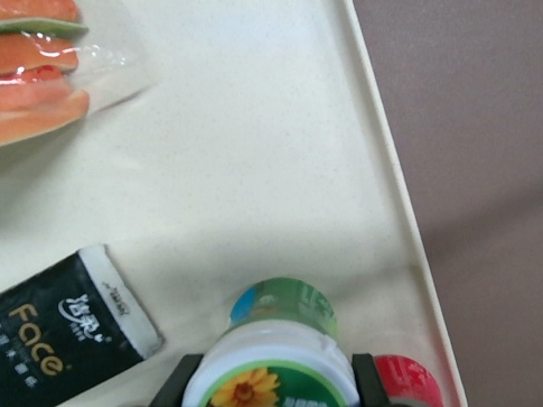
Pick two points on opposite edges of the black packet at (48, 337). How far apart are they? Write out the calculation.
True span ≈ 5.2 cm
Edges: (20, 284), (78, 394)
Apparent span = √((78 - 20)² + (394 - 284)²) = 124 px
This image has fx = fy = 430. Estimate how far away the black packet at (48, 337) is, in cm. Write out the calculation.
Depth = focal length × true span / apparent span = 430 × 5.2 / 124 = 18.0 cm
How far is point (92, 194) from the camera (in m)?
0.197
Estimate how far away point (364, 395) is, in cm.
11.7
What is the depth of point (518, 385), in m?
0.213
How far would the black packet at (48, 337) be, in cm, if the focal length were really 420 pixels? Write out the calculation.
Depth = focal length × true span / apparent span = 420 × 5.2 / 124 = 17.6 cm
